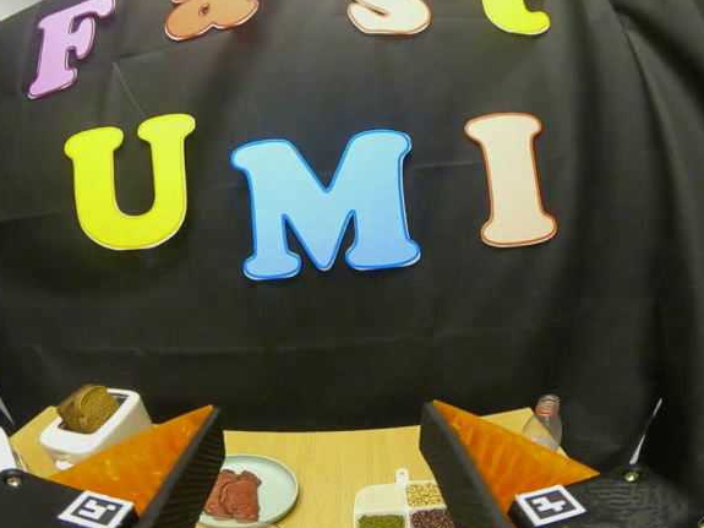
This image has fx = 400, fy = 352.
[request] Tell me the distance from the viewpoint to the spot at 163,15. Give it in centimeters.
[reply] 65.6 centimeters.
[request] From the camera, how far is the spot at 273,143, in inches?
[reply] 28.4 inches.
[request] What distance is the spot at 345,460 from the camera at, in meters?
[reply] 0.627 meters.
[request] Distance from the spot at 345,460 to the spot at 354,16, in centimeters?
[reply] 100.6 centimeters.
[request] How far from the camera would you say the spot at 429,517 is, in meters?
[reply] 0.453 meters.
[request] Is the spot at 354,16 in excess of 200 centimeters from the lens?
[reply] No.
